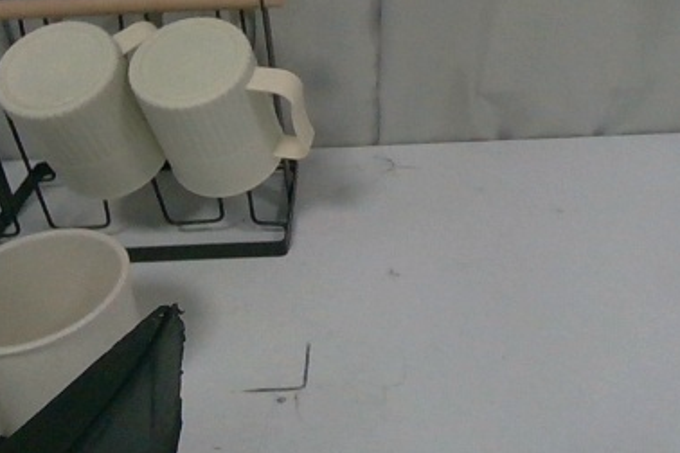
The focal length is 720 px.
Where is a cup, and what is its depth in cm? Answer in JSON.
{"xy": [200, 87], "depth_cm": 42.1}
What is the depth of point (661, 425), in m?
0.387
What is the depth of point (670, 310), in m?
0.463
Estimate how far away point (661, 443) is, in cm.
37.8
